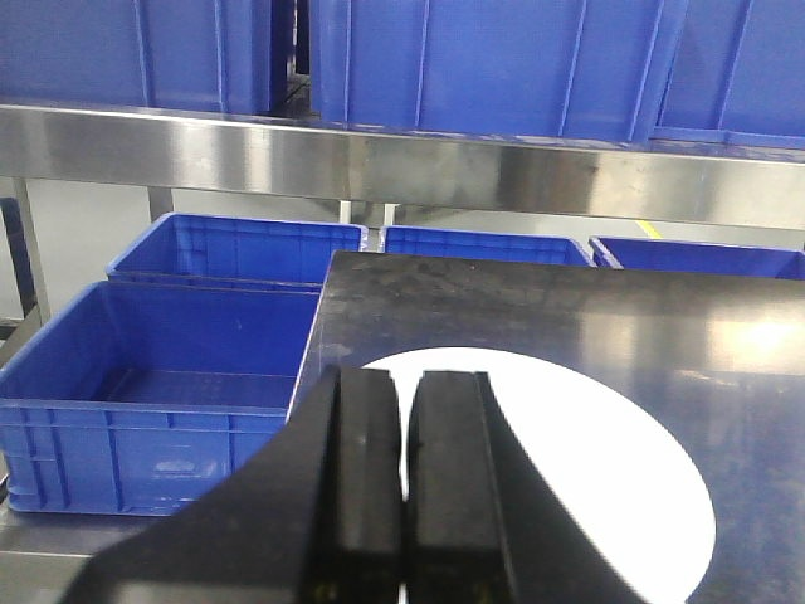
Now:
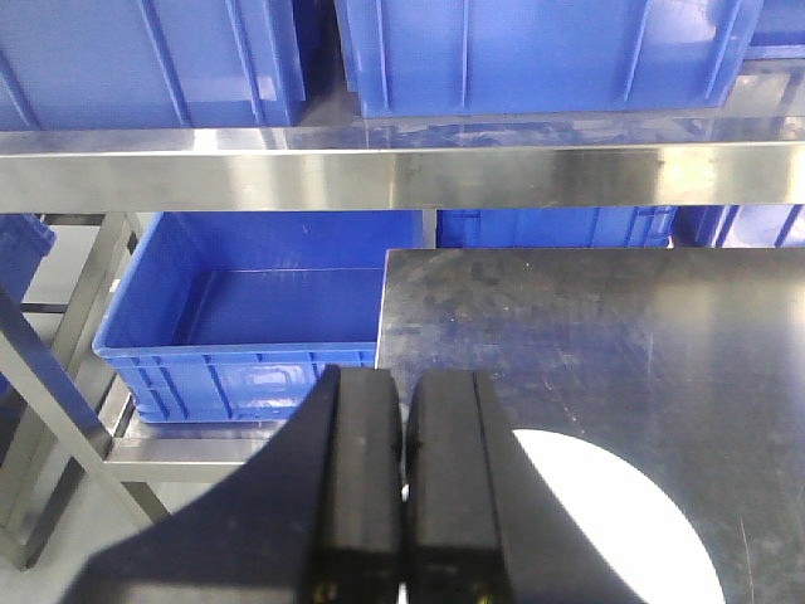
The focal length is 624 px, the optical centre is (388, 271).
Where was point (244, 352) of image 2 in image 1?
[155, 412]
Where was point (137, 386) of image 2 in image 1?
[18, 455]
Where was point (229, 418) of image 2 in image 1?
[118, 510]
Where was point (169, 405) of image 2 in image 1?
[49, 486]
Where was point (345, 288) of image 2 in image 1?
[273, 393]
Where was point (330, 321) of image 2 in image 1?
hidden
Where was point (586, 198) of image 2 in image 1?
[528, 201]
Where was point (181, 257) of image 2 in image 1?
[99, 343]
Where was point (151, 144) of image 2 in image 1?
[110, 110]
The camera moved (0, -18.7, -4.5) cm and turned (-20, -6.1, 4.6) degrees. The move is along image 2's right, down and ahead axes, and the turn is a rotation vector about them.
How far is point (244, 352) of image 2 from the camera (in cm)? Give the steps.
Match in image 1: (155, 412)
Lens distortion: small
Without the rotation = (155, 412) rotated by (20, 6.1, -4.6) degrees = (235, 205)
Shift in y = 205 − 352 = -147 px
Pixels from centre = 205 − 271 = -66 px
Depth = (focal length × move down − pixels from centre × move ahead) ÷ shift = (624 × (-18.7) − (-66) × (-4.5)) ÷ (-147) = (-11668.8 − 297) ÷ (-147) = -11965.8 ÷ (-147) = 81.4 cm
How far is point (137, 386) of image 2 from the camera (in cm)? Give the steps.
Match in image 1: (18, 455)
Lens distortion: small
Without the rotation = (18, 455) rotated by (20, 6.1, -4.6) degrees = (123, 252)
Shift in y = 252 − 386 = -134 px
Pixels from centre = 252 − 271 = -19 px
Depth = (focal length × move down − pixels from centre × move ahead) ÷ shift = (624 × (-18.7) − (-19) × (-4.5)) ÷ (-134) = (-11668.8 − 85.5) ÷ (-134) = -11754.3 ÷ (-134) = 87.7 cm
